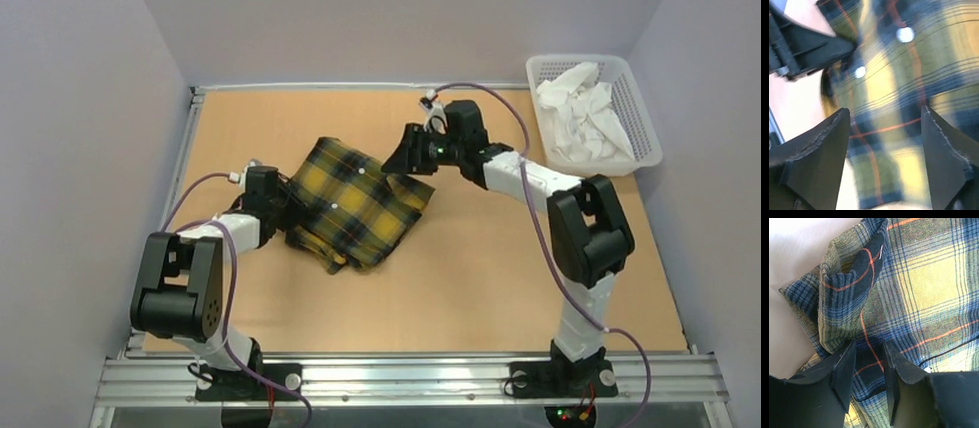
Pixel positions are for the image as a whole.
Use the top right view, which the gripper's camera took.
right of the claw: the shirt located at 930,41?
yes
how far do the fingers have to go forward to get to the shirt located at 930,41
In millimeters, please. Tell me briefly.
Looks like 81 millimetres.
